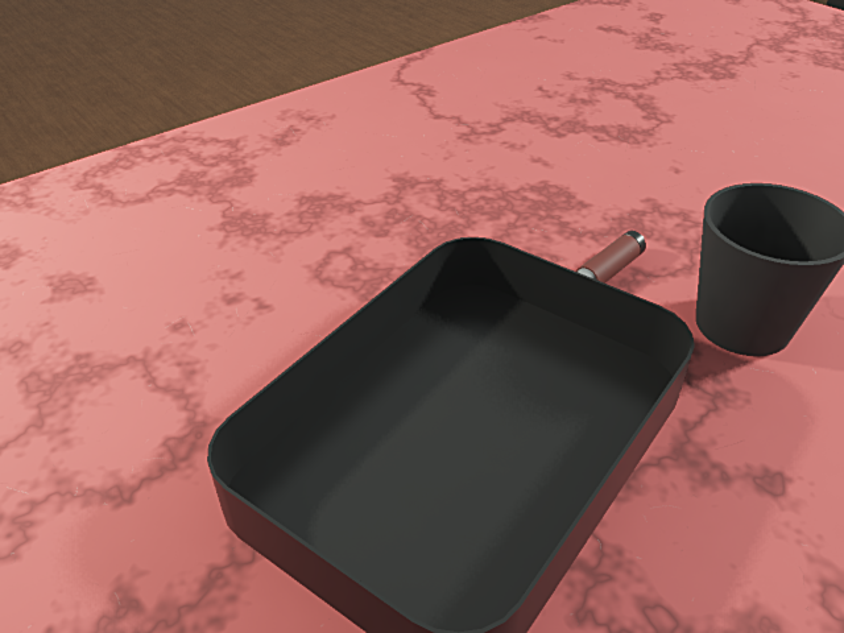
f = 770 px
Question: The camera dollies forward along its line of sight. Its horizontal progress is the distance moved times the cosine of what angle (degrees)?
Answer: 41

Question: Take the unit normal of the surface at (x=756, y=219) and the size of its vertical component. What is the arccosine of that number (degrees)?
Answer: 81

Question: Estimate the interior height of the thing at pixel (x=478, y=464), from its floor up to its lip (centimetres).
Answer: 4

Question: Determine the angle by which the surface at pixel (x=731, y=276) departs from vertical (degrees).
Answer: 9

